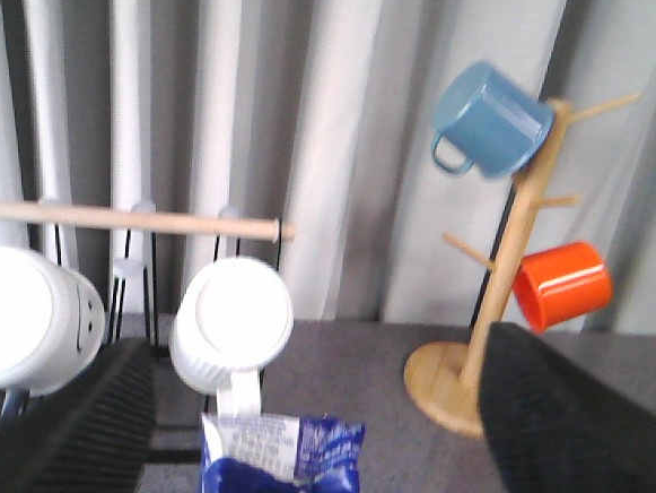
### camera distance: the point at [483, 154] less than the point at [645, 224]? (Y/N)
Y

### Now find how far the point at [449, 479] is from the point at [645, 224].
around 40.6 centimetres

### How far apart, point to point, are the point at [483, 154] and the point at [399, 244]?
around 21.0 centimetres

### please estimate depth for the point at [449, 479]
around 46.8 centimetres

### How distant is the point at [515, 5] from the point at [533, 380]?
around 52.3 centimetres

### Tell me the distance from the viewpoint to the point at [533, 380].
around 8.8 centimetres

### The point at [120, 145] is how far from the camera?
around 50.8 centimetres

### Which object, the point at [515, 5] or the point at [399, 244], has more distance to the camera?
the point at [399, 244]

